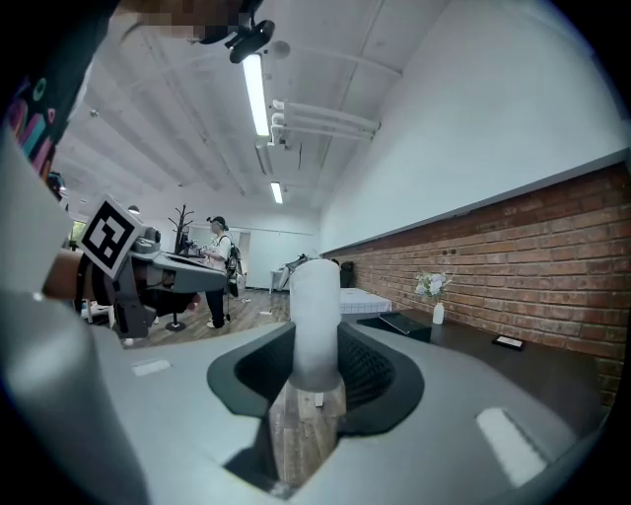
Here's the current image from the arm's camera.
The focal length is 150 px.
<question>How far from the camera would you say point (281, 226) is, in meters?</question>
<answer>4.924</answer>
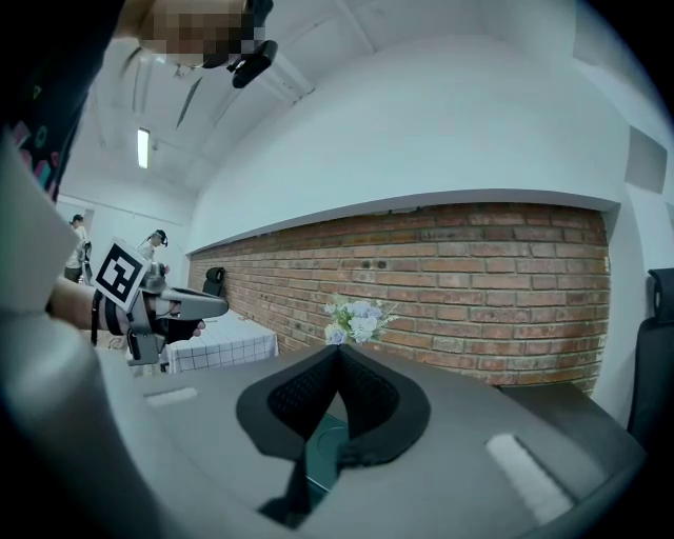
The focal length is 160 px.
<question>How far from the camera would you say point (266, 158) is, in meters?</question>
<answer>1.095</answer>
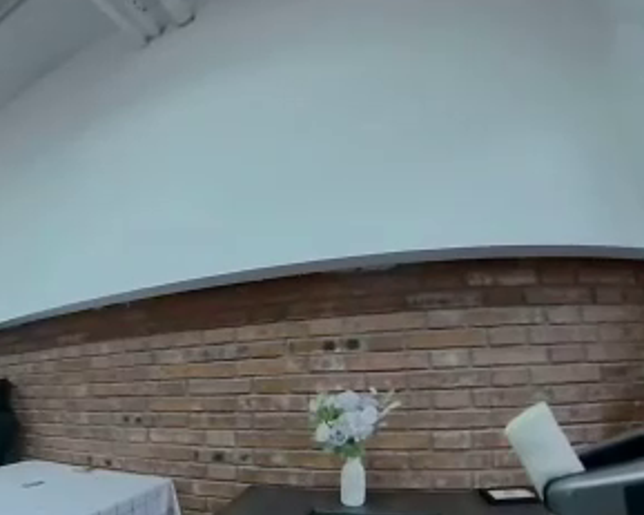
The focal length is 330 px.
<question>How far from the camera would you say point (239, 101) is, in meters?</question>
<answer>1.203</answer>
